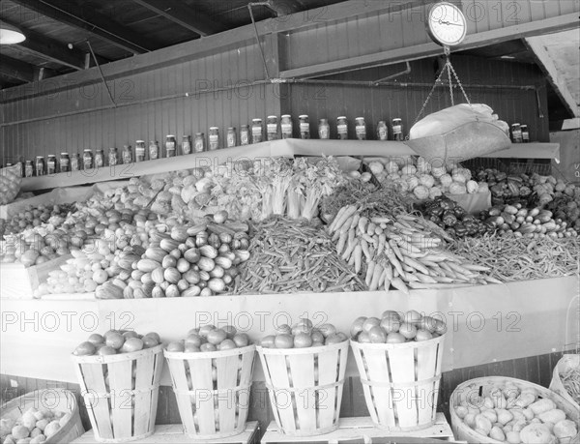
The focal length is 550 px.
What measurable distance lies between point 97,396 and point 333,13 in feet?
14.0

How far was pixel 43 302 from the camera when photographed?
4.36m

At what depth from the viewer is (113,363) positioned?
323 centimetres

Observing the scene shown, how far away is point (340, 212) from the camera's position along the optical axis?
170 inches

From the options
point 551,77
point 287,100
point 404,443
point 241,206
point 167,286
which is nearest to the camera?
point 404,443

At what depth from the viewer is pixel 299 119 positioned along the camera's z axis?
605cm

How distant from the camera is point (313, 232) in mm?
4238

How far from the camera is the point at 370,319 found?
11.2 ft

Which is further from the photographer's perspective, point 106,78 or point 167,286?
point 106,78

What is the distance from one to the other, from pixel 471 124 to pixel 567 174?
729 cm

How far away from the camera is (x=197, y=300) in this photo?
3.78 m

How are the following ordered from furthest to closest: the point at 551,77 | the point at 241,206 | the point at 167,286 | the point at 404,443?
the point at 551,77, the point at 241,206, the point at 167,286, the point at 404,443

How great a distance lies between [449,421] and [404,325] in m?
0.90

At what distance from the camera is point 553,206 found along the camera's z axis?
5898 mm

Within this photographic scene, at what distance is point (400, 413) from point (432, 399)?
0.21 meters

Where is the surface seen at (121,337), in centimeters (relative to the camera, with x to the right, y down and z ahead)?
(-106, 72, 345)

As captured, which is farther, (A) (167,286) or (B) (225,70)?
(B) (225,70)

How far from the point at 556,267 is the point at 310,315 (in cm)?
209

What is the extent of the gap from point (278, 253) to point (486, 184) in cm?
311

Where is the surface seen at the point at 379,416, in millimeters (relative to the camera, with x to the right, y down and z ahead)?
(530, 1151, 3244)

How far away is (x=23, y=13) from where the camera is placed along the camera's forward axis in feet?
19.7

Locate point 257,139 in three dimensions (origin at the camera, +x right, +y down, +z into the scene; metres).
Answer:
(-0.36, -0.90, 6.01)

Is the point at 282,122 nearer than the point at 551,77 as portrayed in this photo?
Yes
